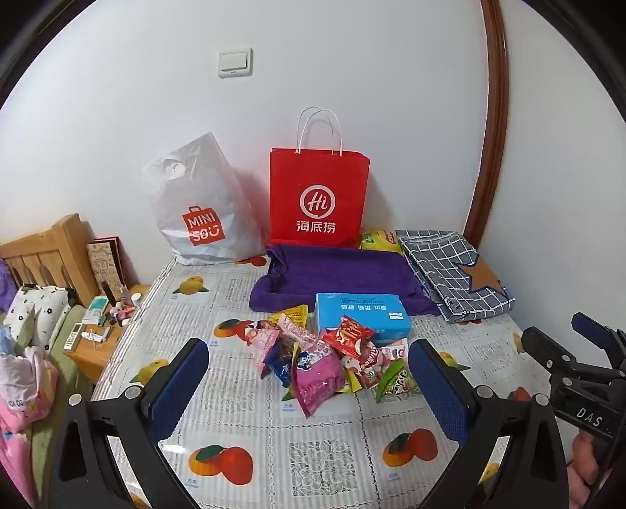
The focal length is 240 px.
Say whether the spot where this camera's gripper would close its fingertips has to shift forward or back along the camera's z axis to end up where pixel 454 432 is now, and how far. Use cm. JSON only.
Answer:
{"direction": "back", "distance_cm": 7.3}

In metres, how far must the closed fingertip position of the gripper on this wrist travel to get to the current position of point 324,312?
0.25

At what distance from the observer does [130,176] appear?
0.55 metres

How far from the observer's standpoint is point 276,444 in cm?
24.2

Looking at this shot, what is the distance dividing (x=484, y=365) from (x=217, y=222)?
2.096ft

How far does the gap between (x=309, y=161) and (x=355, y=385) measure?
17.93 inches

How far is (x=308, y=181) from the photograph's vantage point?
20.77 inches

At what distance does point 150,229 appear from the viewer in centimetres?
65.9

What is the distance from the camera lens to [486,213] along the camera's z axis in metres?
0.65

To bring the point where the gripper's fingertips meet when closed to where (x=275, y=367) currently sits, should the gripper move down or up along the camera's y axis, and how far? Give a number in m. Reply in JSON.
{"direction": "down", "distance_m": 0.096}

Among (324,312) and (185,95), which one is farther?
(185,95)

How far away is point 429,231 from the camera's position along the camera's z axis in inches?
26.65

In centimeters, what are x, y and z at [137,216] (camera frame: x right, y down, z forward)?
(-55.9, -18.1, 62.6)

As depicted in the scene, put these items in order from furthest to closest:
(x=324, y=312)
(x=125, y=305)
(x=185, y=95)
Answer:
(x=125, y=305)
(x=185, y=95)
(x=324, y=312)

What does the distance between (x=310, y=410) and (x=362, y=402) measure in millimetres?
77

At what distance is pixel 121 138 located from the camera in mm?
475

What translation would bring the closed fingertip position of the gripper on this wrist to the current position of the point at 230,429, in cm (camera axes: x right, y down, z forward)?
(-10.1, 17.0, 12.1)

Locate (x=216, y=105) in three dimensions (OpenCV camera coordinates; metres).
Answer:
(-0.242, -0.435, 0.484)

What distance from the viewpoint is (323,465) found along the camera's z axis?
22.1 cm

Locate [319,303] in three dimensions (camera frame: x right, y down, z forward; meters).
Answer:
(0.018, 0.053, 0.396)

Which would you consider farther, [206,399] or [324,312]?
[324,312]

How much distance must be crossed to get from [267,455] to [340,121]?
0.71 meters

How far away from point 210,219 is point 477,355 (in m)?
0.64

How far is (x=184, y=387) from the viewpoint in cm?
7.8

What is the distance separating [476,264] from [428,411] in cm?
48.8

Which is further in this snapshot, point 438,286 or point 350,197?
point 350,197

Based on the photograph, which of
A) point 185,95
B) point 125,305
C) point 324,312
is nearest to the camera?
point 324,312
